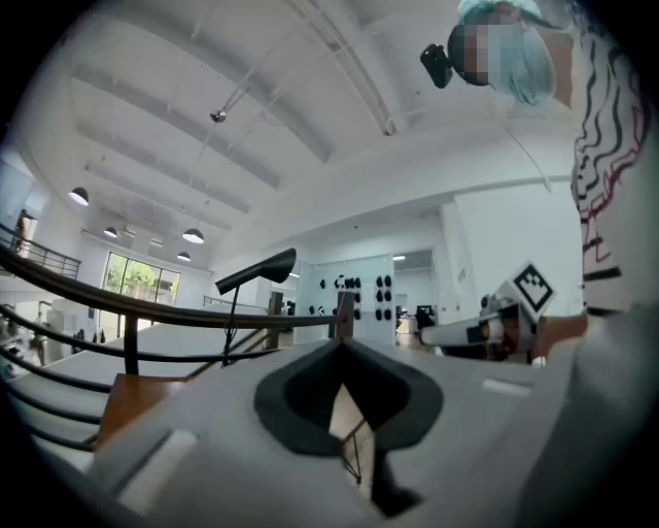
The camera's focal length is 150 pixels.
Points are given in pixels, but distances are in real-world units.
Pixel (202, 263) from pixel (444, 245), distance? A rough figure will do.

8.7 m

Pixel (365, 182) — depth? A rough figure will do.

2.0 m

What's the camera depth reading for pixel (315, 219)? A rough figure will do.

2.4 m

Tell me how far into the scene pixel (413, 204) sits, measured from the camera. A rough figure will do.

1.6 m

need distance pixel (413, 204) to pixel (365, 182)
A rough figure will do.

0.8 m

